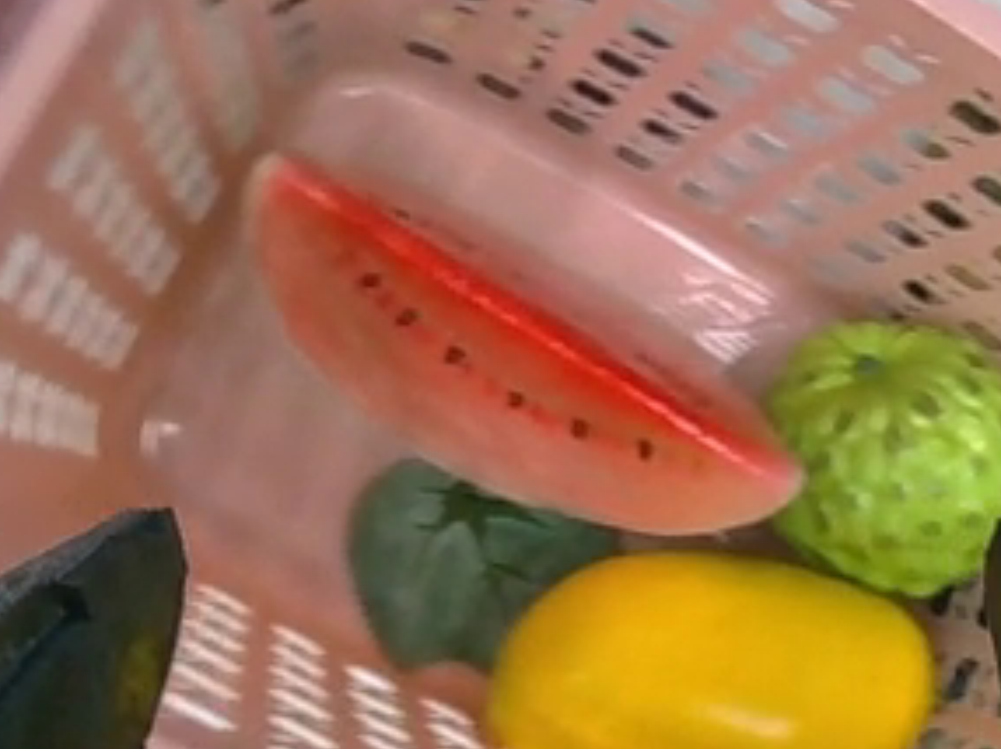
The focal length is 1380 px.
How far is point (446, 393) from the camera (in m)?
0.35
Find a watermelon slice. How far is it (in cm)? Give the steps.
Pixel: (505, 379)
Opposite edges: (252, 245), (773, 510)
Span in pixels = sqrt((773 - 252)^2 + (510 - 245)^2) = 585 px
Physical span ≈ 14.4 cm
Distance from the camera = focal length * physical span / span in pixels = 1380 * 14.4 / 585 = 34.0 cm
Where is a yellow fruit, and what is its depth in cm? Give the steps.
Pixel: (740, 687)
Opposite edges: (516, 627), (919, 732)
Span in pixels = sqrt((919 - 516)^2 + (732 - 627)^2) = 416 px
Physical span ≈ 11.2 cm
Distance from the camera = focal length * physical span / span in pixels = 1380 * 11.2 / 416 = 37.2 cm
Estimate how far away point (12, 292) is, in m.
0.24
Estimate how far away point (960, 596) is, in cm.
39.5
